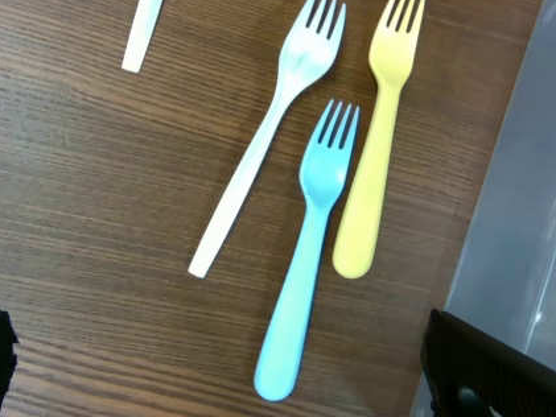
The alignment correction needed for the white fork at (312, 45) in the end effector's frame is 1.9 in right and 1.5 in up.
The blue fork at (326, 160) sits 6.0 in from the gripper's fingertips.
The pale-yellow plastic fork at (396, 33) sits 8.0 in from the gripper's fingertips.
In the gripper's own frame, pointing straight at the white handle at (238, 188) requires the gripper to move down.
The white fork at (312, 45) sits 6.7 in from the gripper's fingertips.
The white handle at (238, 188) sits 5.3 in from the gripper's fingertips.
